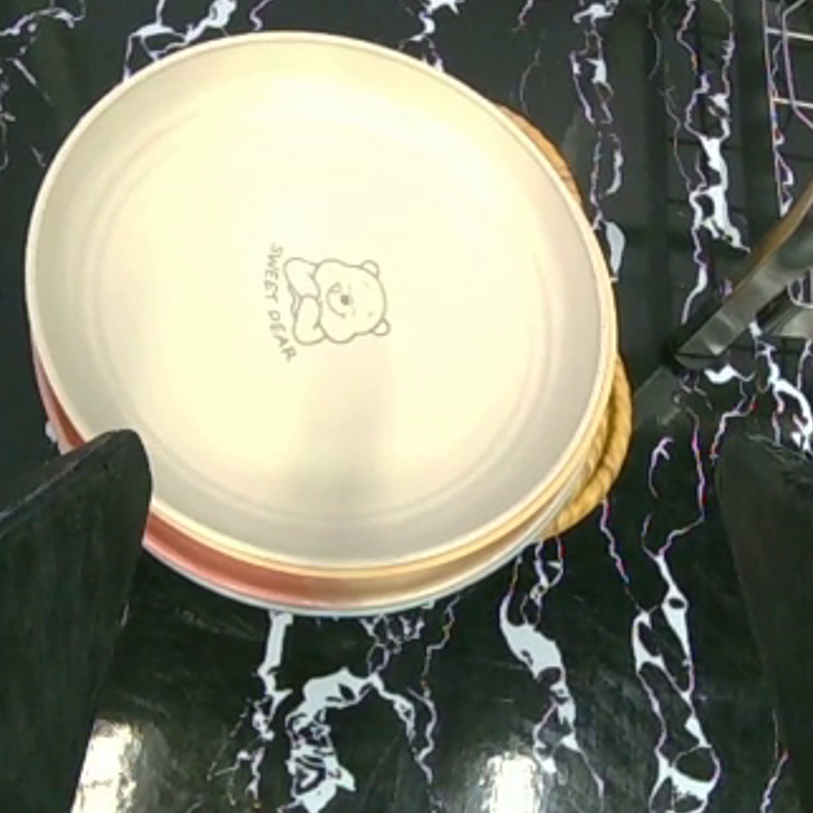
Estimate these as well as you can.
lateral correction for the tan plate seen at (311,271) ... left
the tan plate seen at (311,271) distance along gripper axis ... 16 centimetres
